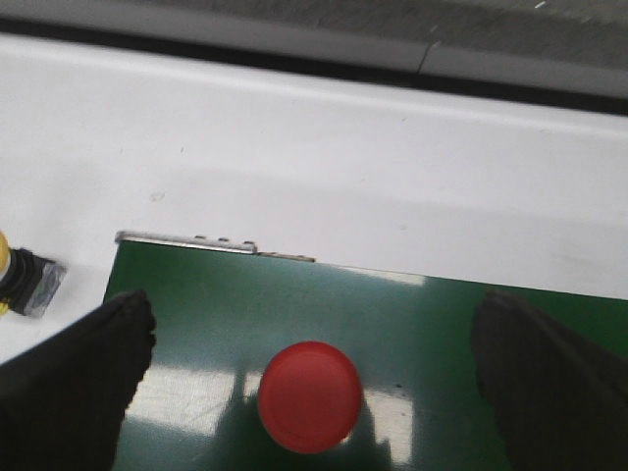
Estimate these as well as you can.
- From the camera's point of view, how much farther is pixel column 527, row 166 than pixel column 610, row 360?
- 0.289 m.
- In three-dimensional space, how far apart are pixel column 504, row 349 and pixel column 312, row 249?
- 0.243 m.
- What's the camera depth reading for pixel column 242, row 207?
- 0.344 m.
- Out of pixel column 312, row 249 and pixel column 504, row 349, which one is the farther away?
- Pixel column 312, row 249.
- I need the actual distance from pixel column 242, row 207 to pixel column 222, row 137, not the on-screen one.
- 0.060 m.
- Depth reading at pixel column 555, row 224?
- 0.344 m.
